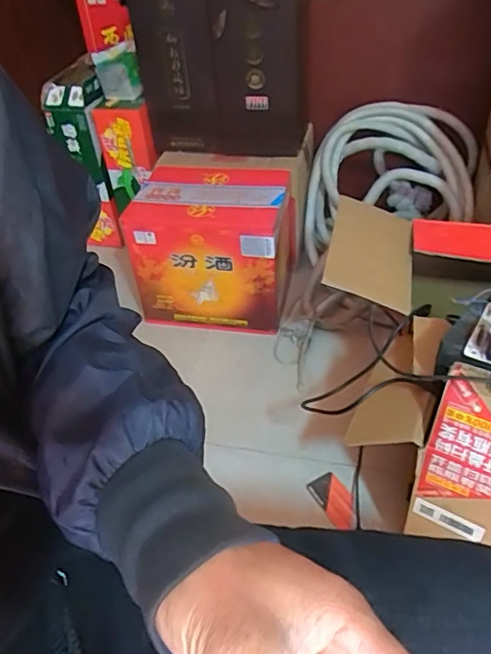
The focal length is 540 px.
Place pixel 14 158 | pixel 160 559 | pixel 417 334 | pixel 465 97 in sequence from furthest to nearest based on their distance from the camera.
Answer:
pixel 465 97, pixel 417 334, pixel 14 158, pixel 160 559

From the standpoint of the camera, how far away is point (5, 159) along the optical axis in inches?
9.89

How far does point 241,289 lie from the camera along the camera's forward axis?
1.153 meters

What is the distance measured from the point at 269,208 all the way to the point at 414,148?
415 millimetres

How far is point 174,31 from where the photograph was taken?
1.093 m

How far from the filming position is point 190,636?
208mm

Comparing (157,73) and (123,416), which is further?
(157,73)

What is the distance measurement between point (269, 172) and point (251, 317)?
12.66 inches

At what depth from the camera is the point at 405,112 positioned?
1242mm

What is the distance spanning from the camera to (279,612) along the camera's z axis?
0.702 feet

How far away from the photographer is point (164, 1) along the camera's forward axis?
1061 millimetres

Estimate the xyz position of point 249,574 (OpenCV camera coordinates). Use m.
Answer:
(0.002, 0.101, 0.222)

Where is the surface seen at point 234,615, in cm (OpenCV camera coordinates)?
(-0.4, 10.9, 20.6)

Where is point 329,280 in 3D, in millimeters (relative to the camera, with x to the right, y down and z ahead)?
(131, -73, 849)

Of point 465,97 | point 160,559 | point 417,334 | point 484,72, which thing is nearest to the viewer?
point 160,559

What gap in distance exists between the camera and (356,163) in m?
1.306

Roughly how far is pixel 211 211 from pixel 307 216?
1.096ft

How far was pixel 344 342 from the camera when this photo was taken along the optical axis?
1.208 meters

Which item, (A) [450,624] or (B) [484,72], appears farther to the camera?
(B) [484,72]

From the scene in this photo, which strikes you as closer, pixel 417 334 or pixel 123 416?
pixel 123 416

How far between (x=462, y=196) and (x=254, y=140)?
489 mm

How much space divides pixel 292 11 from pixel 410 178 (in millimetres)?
464

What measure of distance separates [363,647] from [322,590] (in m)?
0.025
